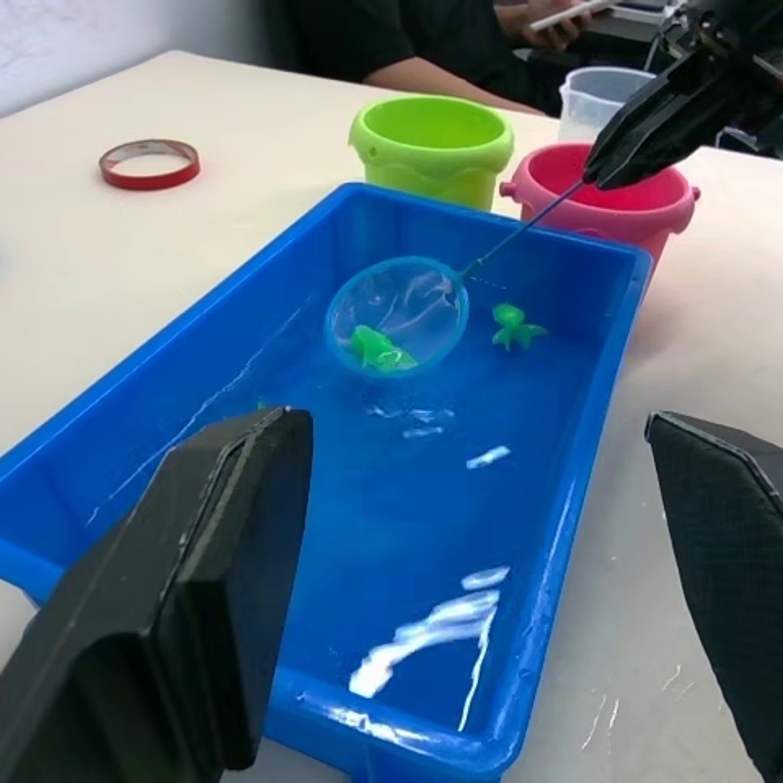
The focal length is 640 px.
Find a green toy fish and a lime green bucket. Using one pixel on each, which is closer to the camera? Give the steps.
Green toy fish: pixel (519, 333), depth ≈ 38.7 cm
Lime green bucket: pixel (442, 131), depth ≈ 48.4 cm
Depths: 38.7 < 48.4
Closer to the camera: green toy fish
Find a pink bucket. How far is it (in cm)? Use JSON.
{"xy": [641, 212], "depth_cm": 35.7}
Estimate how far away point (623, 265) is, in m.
0.345
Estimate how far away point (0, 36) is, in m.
0.639
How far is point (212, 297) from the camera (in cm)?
29.0
